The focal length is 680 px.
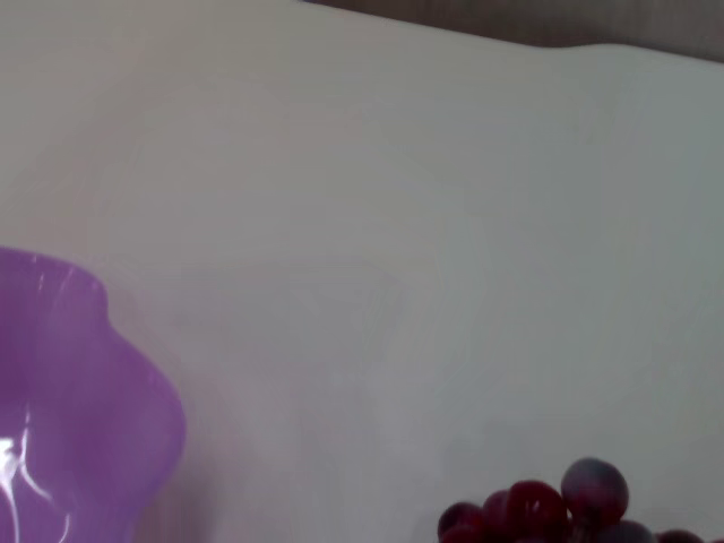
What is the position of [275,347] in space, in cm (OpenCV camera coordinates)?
(-4.1, 3.3, 29.8)

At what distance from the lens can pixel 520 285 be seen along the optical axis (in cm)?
32.6

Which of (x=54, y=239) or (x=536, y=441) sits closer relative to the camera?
(x=536, y=441)

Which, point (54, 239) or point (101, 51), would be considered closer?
point (54, 239)

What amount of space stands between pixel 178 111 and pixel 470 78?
0.18 meters

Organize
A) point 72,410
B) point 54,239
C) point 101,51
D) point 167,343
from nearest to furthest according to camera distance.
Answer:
point 72,410, point 167,343, point 54,239, point 101,51

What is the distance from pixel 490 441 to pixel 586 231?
5.36 inches

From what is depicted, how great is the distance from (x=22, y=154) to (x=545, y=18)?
0.34 m

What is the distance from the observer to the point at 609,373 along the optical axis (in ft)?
0.95

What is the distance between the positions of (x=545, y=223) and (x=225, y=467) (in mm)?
200

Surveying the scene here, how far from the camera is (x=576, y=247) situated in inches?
13.52

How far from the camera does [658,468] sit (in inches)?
10.25

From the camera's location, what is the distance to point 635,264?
0.34m

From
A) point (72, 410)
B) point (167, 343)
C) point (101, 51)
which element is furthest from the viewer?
point (101, 51)

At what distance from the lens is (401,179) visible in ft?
1.24

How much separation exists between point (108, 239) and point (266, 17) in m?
0.22

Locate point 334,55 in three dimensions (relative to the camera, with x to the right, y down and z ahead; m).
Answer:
(-0.023, -0.144, 0.455)

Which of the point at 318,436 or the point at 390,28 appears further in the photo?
the point at 390,28

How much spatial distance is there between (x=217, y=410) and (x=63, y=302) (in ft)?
0.23

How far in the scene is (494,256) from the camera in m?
0.34

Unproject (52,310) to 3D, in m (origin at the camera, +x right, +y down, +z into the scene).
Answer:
(-0.119, 0.014, 0.259)

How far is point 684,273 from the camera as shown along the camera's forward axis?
0.33 m

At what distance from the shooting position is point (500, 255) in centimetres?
33.9
